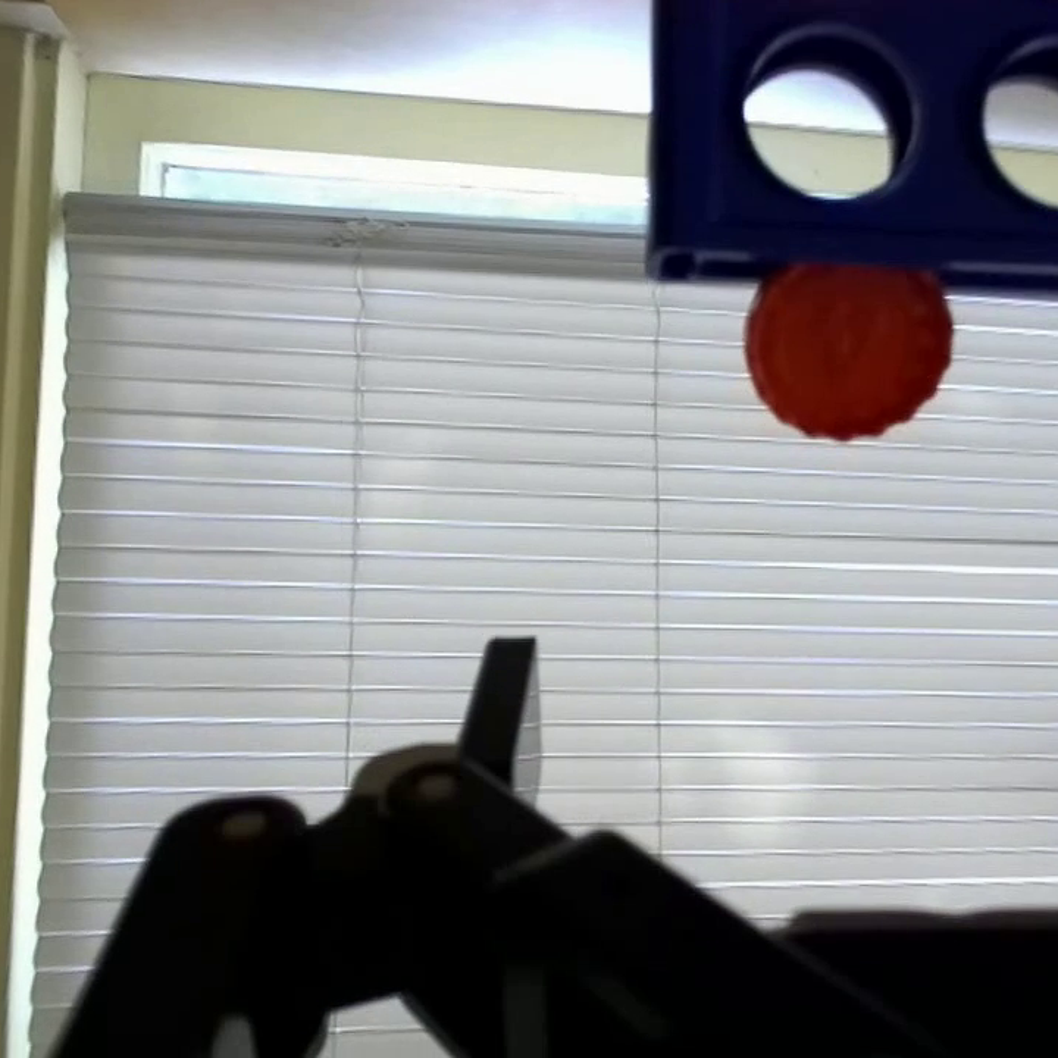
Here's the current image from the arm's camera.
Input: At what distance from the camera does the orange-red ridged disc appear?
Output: 6.3 inches
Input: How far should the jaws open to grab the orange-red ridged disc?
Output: 1.2 inches
